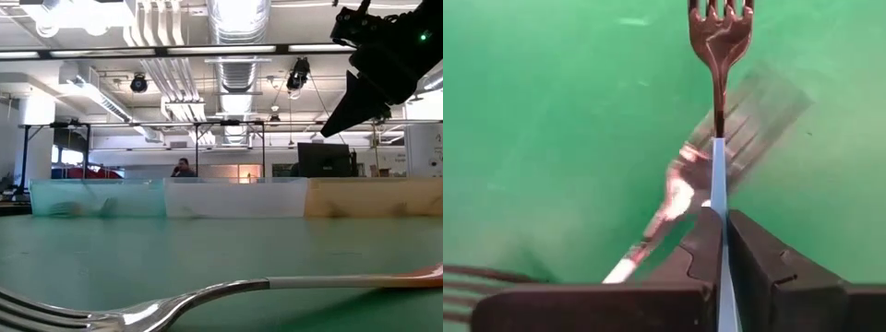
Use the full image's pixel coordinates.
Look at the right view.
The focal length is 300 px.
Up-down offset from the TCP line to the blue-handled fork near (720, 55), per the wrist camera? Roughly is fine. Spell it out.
up: six centimetres
